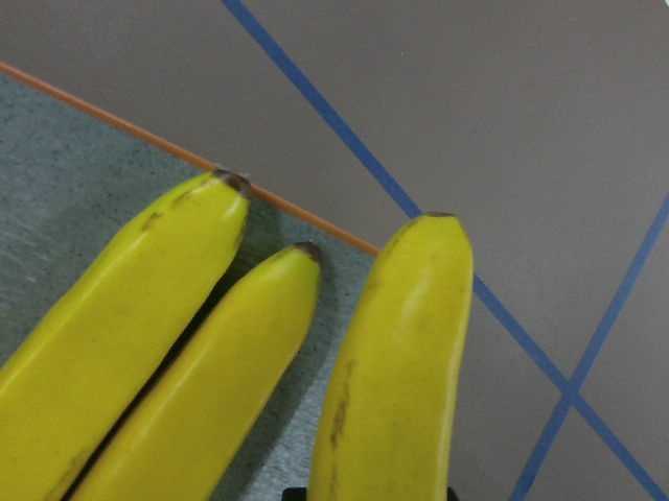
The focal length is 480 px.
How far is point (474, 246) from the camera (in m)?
0.31
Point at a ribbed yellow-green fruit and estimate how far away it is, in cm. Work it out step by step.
Pixel: (178, 443)
Edge pixels: (175, 360), (255, 417)
Apparent size = √((255 − 175)² + (417 − 360)²) = 98 px
Physical size ≈ 3.3 cm
Distance = focal length × physical size ÷ apparent size = 480 × 3.3 ÷ 98 = 16.2 cm
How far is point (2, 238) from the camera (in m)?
0.16
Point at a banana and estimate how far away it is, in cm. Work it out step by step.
Pixel: (79, 367)
Edge pixels: (64, 296), (157, 364)
Apparent size = √((157 − 64)² + (364 − 296)²) = 115 px
Physical size ≈ 3.5 cm
Distance = focal length × physical size ÷ apparent size = 480 × 3.5 ÷ 115 = 14.6 cm
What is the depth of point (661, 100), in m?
0.43
